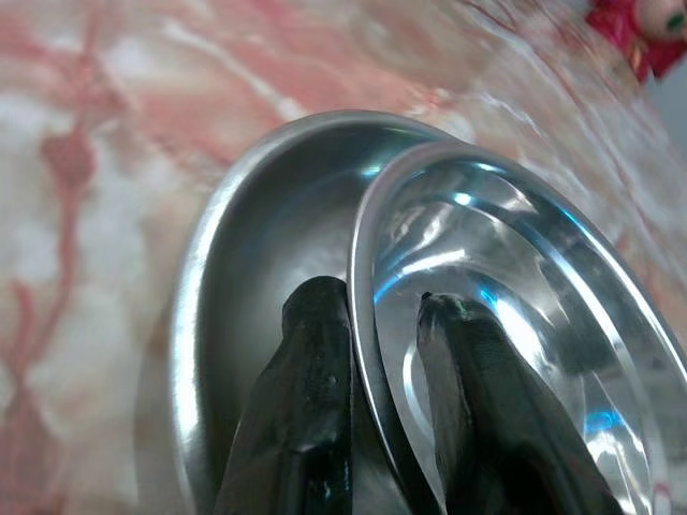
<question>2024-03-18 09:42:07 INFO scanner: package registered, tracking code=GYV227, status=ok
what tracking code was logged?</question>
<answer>the code is GYV227</answer>
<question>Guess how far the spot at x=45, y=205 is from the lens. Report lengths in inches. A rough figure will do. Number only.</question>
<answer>5</answer>
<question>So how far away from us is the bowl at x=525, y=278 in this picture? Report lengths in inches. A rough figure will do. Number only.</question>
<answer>7</answer>
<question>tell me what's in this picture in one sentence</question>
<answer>two black gripper fingers are at the rim of a shiny metal bowl that overlaps another metal bowl on a pinkish marble-patterned surface.</answer>
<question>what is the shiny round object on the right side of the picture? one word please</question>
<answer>bowl</answer>
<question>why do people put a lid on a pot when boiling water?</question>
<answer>the lid keeps the heat in so the water boils faster.</answer>
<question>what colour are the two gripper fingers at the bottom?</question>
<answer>the gripper fingers are black.</answer>
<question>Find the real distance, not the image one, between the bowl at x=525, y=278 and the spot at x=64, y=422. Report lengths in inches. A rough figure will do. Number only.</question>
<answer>6</answer>
